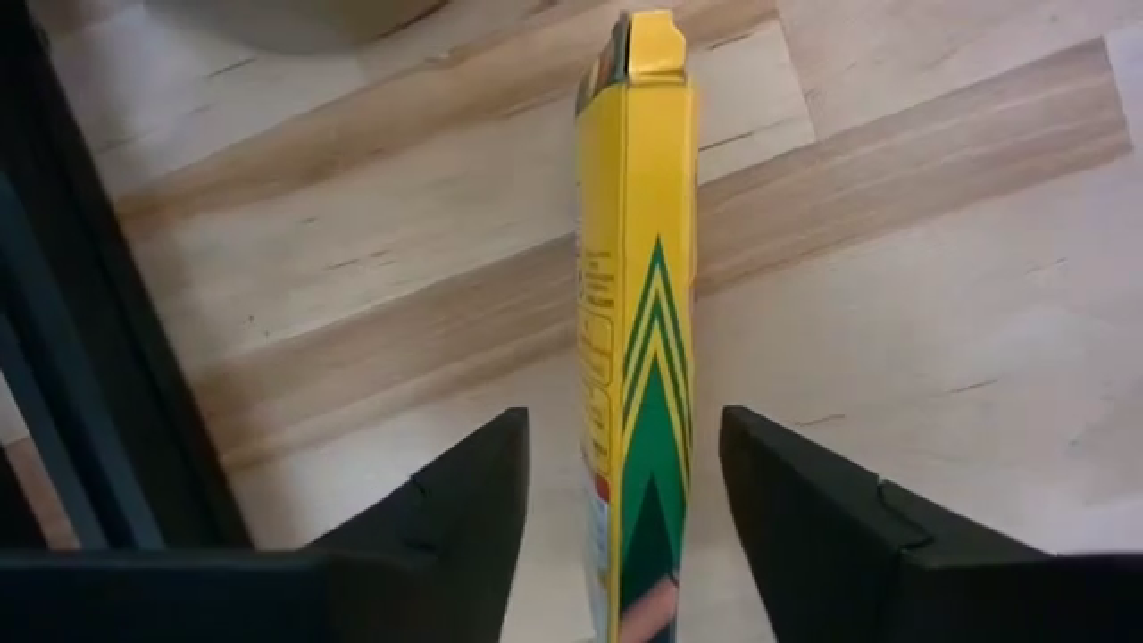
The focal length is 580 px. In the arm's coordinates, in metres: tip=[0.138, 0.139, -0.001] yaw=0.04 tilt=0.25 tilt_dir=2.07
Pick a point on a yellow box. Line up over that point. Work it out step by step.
Yellow box: pixel (636, 322)
Where the gripper would land: (630, 427)
Offset right in the image ≈ 0.001 m
Offset up in the image ≈ 0.022 m
Image right, in the arm's axes = (cos(yaw), sin(yaw)) = (cos(0.04), sin(0.04)) = (0.999, 0.040)
Image up, in the arm's axes = (-sin(yaw), cos(yaw)) = (-0.040, 0.999)
Move = offset right × image right + offset up × image up = 0.001 × (0.999, 0.040) + 0.022 × (-0.040, 0.999) = (0.000, 0.022) m
Goal = tip + move = (0.138, 0.139) + (0.000, 0.022) = (0.138, 0.161) m
Length of the move = √(0.000² + 0.022²) = 0.022 m
Lined up already (within 0.02 m)? 0.022 ≥ 0.02, so no
